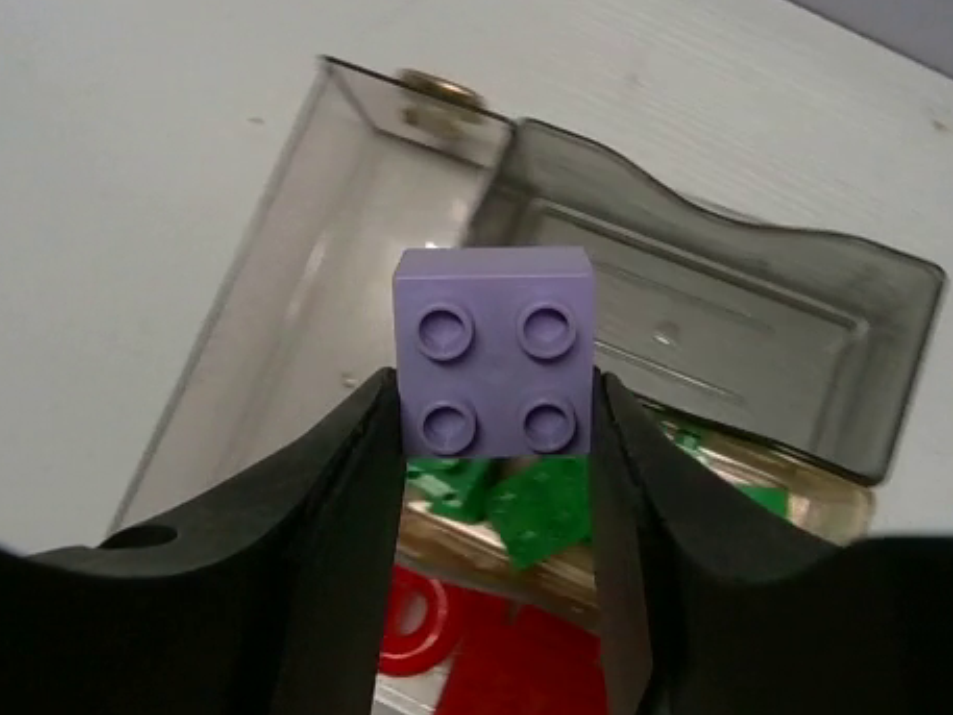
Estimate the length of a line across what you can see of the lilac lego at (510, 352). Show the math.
Real span ≈ 3.1 cm
Opposite edges: (397, 352), (593, 352)
Span in pixels = 593 - 397 = 196 px
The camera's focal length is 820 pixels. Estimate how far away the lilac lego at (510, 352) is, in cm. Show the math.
Depth = focal length * real span / span in pixels = 820 * 3.1 / 196 = 13.0 cm
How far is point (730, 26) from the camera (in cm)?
36.6
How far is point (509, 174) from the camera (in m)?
0.31
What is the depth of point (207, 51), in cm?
38.7
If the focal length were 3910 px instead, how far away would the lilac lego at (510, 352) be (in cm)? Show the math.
Depth = focal length * real span / span in pixels = 3910 * 3.1 / 196 = 61.8 cm
